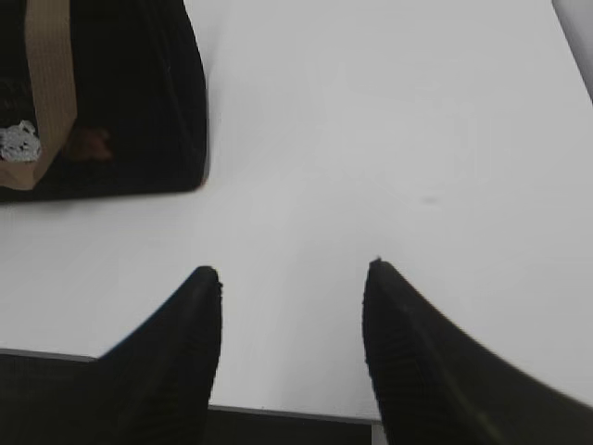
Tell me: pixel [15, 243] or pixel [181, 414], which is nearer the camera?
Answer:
Pixel [181, 414].
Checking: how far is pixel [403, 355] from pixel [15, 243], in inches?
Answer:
Approximately 15 inches.
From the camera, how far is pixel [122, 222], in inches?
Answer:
Approximately 15 inches.
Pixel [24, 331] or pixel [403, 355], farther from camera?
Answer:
Pixel [24, 331].
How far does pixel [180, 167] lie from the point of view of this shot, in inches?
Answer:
Approximately 15 inches.
